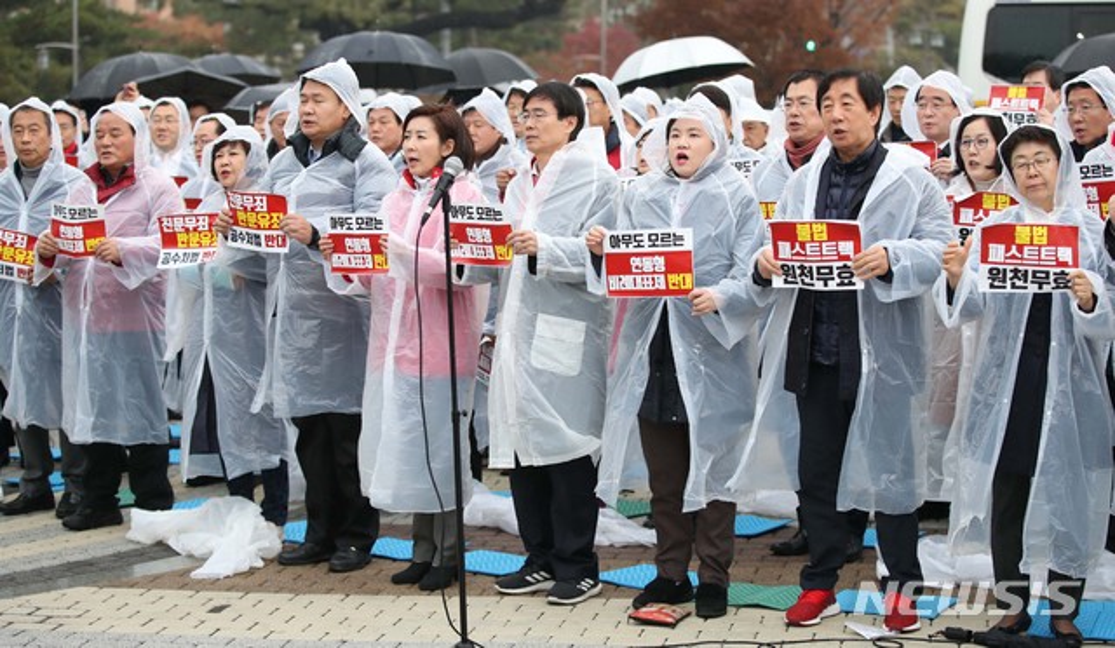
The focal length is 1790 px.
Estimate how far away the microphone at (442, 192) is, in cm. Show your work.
Opposite edges: (463, 159), (419, 225)
Real size across the view ≈ 28.7 cm
Size in the image = √((463 - 419)² + (225 - 159)²) = 79 px
Distance = focal length · real size / size in the image = 1790 · 28.7 / 79 = 650.3 cm
